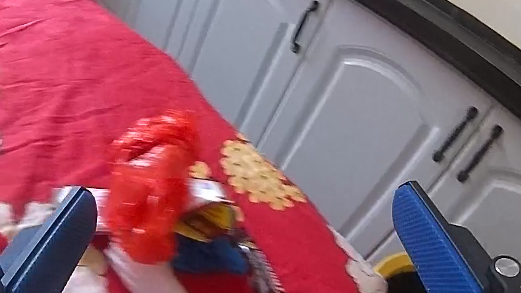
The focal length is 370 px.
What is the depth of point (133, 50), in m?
0.44
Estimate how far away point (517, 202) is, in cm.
49.4
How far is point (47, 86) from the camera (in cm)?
33.4
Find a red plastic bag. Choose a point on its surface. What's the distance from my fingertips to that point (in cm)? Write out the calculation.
Where the fingertips would meet: at (239, 187), depth ~ 13.1 cm
Red plastic bag: at (153, 157), depth ~ 20.6 cm
Forward = object depth - fingertip depth = 20.6 - 13.1 = 7.5 cm
Right of the fingertips ~ -5.0 cm
Down from the fingertips ~ 0.3 cm
Straight-line distance = sqrt(forward**2 + right**2 + down**2) = sqrt(7.5**2 + (-5.0)**2 + 0.3**2) = 9.0 cm
